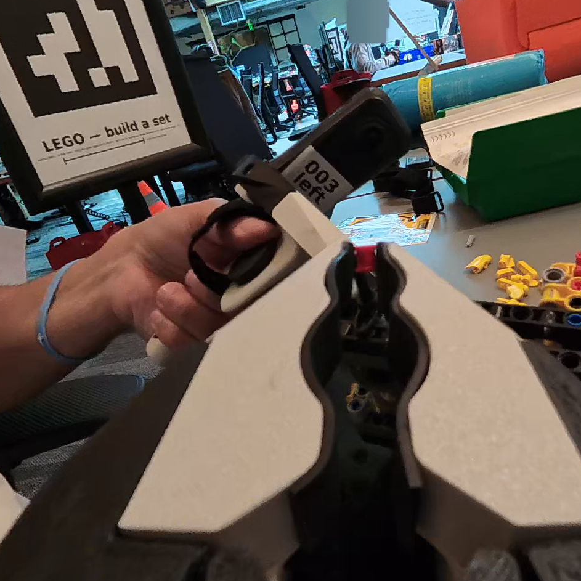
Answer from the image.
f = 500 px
how far away is the surface at (485, 569) from the camera in this shot
5.4 cm

The surface at (579, 288) to the grey desk located at (580, 231), how far?
35.0 cm

Give me the depth of the grey desk located at (580, 231).
43.5 cm

Is the surface at (560, 192) farther from the camera than the surface at (21, 568), or is it the other way around?
the surface at (560, 192)

Checking: how far is the surface at (452, 422) from my camera right now?
7.4 cm

What's the depth to the surface at (579, 288)?
14.6 cm

Tell me: the surface at (475, 13) or the surface at (266, 499), which is nearer the camera?
the surface at (266, 499)

